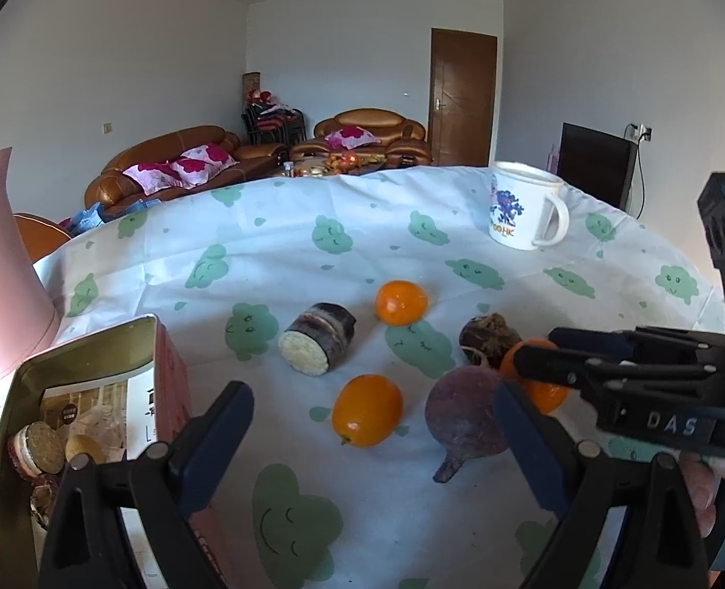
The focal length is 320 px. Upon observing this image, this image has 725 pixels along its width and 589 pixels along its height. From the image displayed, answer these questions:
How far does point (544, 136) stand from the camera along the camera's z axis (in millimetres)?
2184

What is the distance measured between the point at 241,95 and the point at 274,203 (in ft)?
14.52

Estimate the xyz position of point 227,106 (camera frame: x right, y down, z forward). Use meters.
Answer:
(-1.792, -2.465, 3.304)

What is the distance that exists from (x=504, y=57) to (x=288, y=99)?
298.7cm

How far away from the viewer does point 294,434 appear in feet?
0.53

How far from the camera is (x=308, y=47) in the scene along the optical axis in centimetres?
322.8

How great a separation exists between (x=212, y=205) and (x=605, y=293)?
472 mm

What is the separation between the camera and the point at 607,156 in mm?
1061

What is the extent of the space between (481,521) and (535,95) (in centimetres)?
333.0

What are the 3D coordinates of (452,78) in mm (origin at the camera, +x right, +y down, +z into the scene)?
(1148, -2844, 3278)

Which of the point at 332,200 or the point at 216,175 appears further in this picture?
the point at 216,175

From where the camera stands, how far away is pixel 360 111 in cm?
343.0

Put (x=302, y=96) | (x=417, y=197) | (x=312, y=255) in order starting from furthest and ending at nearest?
(x=302, y=96), (x=417, y=197), (x=312, y=255)

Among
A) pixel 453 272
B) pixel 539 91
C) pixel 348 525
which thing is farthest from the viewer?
pixel 539 91

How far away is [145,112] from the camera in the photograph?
2.08 m

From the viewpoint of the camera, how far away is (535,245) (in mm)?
353

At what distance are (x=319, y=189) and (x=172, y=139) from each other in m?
2.99

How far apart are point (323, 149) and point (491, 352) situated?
335.7 cm

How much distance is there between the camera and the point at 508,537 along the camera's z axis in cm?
10.5

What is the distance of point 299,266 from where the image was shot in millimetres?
315

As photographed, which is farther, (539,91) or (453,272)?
(539,91)

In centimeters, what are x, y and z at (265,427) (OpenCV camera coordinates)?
(-5.7, 7.7, 16.5)

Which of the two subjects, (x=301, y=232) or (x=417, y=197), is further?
(x=417, y=197)
